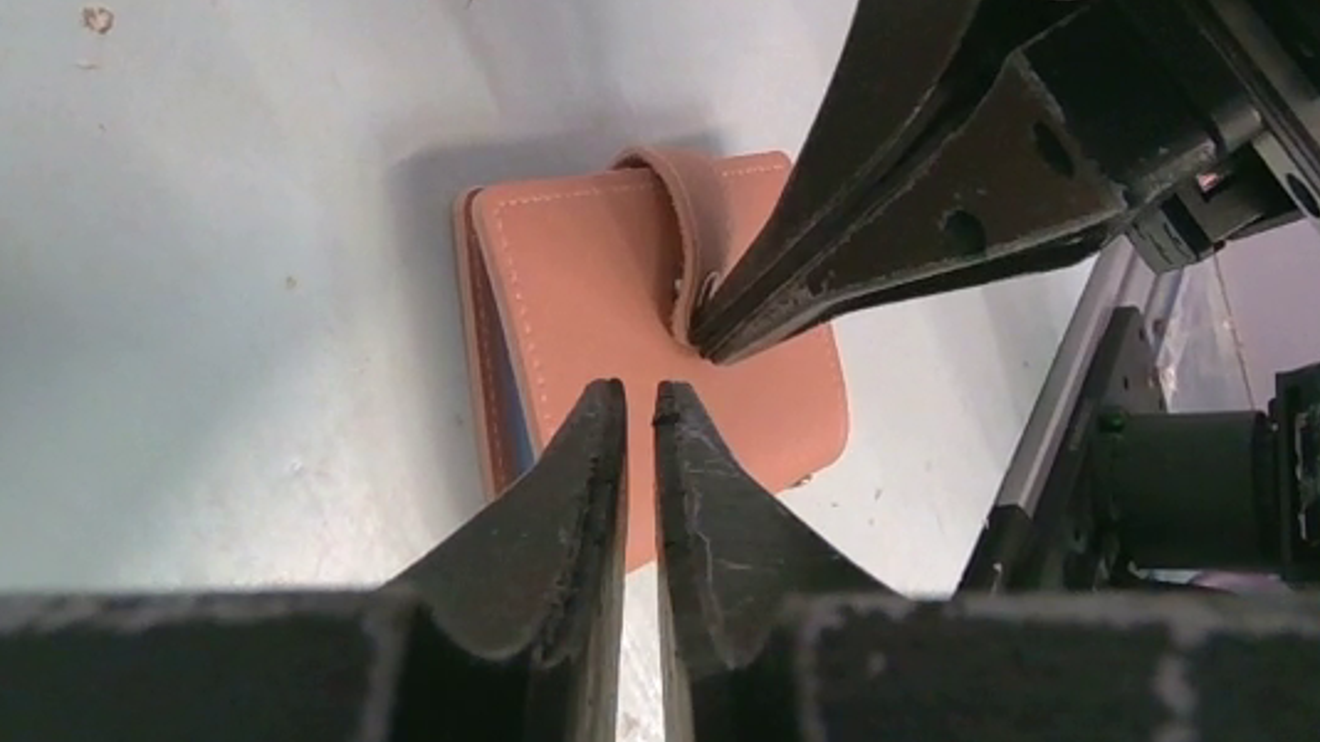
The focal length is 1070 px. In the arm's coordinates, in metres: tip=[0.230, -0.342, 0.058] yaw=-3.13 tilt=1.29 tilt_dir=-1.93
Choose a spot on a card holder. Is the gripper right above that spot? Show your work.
Card holder: at (596, 251)
Where the gripper would land: (404, 427)
Error right in the image ≈ 0.029 m
Error up in the image ≈ 0.034 m
Image right, in the arm's axes = (cos(yaw), sin(yaw)) = (cos(-3.13), sin(-3.13)) = (-1.000, -0.012)
Image up, in the arm's axes = (-sin(yaw), cos(yaw)) = (0.012, -1.000)
Move = error right × image right + error up × image up = 0.029 × (-1.000, -0.012) + 0.034 × (0.012, -1.000) = (-0.029, -0.034) m
New position = tip + move = (0.230, -0.342) + (-0.029, -0.034) = (0.201, -0.376) m
Distance to move = √((-0.029)² + (-0.034)²) = 0.045 m
Lined up (within 0.02 m)? 0.045 ≥ 0.02, so no
